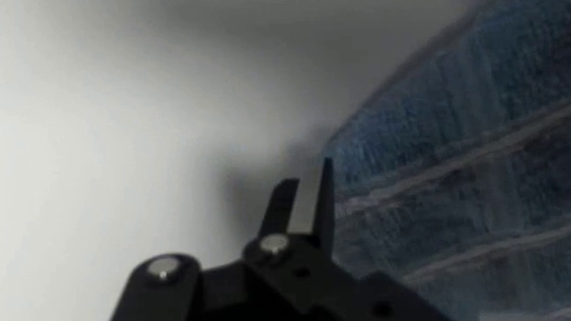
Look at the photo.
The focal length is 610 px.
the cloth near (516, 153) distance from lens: 18.3 centimetres
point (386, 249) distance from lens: 20.7 centimetres
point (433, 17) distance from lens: 16.8 centimetres
